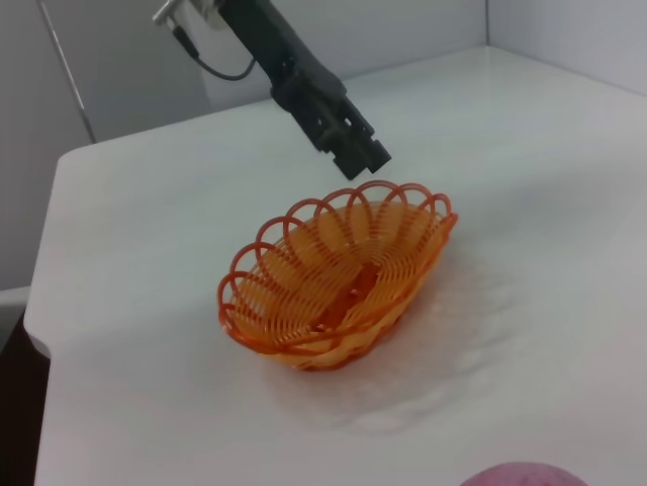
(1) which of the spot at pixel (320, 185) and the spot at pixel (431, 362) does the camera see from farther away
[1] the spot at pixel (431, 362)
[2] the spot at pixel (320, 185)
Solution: 2
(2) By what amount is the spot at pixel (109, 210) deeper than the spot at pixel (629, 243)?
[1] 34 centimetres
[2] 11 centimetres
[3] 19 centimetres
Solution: 3
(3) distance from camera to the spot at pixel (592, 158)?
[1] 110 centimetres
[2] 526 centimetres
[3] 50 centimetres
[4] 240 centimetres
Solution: 3
